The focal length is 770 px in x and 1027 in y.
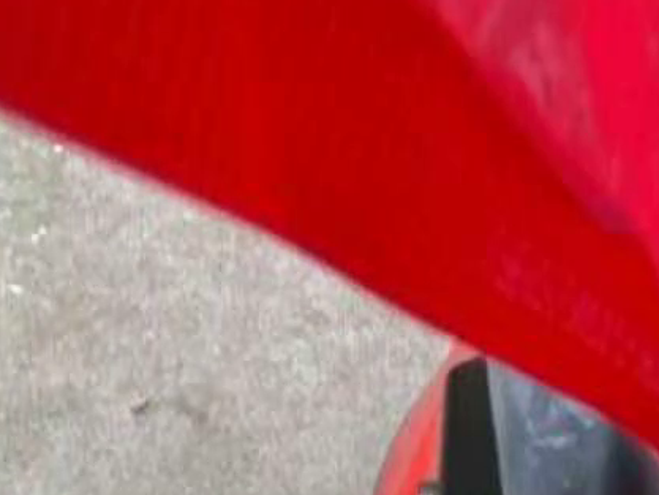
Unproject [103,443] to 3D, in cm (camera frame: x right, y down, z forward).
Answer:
(-11.7, 7.9, 43.4)

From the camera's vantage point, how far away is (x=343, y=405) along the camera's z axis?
454 mm

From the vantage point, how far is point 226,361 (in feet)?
1.52

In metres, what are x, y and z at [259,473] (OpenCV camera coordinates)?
(-0.036, 0.092, 0.428)

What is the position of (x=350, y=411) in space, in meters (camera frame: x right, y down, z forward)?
(0.013, 0.072, 0.453)

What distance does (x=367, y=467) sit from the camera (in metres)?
0.44

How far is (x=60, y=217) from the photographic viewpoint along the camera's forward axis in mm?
510

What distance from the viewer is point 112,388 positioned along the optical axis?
0.45 meters

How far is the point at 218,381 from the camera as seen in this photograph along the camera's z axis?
456 mm

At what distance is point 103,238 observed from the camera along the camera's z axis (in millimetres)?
504

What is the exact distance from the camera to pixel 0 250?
1.624 ft

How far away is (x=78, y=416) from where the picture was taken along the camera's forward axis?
44.2cm
